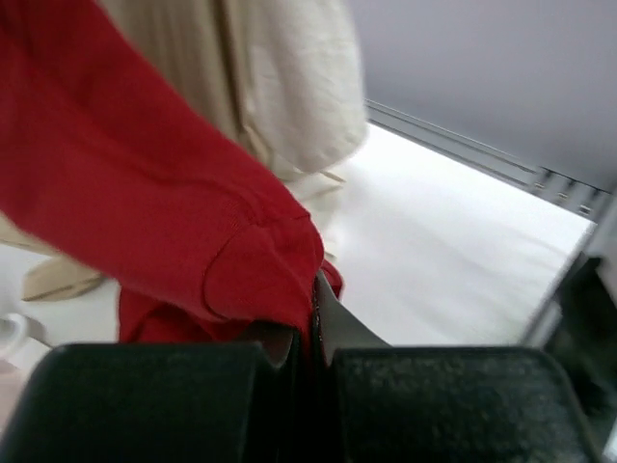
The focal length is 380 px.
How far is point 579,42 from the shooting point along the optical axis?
0.427 m

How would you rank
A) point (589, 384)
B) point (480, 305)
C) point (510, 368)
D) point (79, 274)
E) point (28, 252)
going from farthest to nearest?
point (28, 252) > point (79, 274) > point (480, 305) > point (589, 384) > point (510, 368)

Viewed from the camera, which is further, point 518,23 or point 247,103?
point 518,23

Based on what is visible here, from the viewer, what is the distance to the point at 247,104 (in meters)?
0.386

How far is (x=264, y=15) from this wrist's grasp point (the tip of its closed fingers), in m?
0.275

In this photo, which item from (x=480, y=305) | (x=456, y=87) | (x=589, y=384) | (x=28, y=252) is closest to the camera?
(x=589, y=384)

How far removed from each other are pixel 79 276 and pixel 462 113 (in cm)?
57.3

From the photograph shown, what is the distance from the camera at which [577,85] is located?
452 mm

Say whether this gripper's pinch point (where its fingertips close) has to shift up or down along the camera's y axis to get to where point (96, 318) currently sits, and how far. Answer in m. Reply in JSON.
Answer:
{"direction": "down", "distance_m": 0.077}

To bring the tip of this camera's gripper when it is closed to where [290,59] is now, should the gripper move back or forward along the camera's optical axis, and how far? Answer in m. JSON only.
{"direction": "forward", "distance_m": 0.186}

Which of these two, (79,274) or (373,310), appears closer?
(373,310)

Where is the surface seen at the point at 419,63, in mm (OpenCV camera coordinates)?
(167, -265, 578)

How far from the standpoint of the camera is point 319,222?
0.468 m

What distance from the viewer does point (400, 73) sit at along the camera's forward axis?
613 millimetres

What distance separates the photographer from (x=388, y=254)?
43.6cm

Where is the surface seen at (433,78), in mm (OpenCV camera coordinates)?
(187, -240, 577)

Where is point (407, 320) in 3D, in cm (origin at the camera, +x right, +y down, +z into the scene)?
(9.7, 8.8, 38.2)

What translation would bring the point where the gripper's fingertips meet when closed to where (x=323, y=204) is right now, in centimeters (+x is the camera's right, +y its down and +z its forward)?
(1.7, -5.7, 34.3)

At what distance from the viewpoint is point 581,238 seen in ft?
1.387

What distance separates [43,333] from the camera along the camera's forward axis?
0.415 m

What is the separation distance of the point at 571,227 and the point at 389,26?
38.9 cm

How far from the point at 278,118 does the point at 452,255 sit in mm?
244

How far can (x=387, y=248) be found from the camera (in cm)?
44.1

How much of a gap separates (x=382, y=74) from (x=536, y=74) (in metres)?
0.243

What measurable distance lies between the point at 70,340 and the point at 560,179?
0.636m

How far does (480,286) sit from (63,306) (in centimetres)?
47.3

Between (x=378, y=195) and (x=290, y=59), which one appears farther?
(x=378, y=195)
